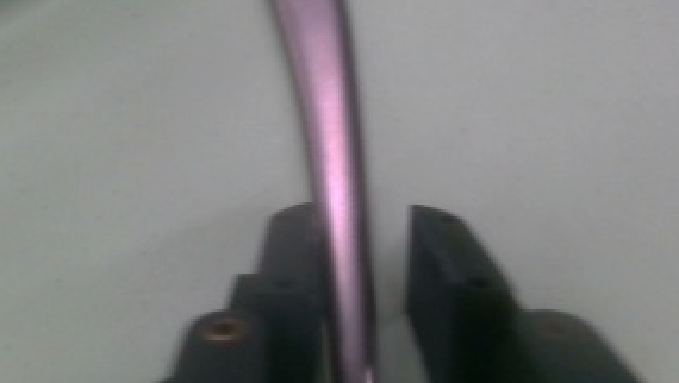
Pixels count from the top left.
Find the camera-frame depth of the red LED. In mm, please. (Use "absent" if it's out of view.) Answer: absent
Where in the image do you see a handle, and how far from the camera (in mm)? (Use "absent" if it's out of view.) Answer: <332, 146>, 113 mm
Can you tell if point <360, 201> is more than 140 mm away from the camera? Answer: nope
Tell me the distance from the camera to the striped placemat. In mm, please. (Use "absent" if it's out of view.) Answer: absent
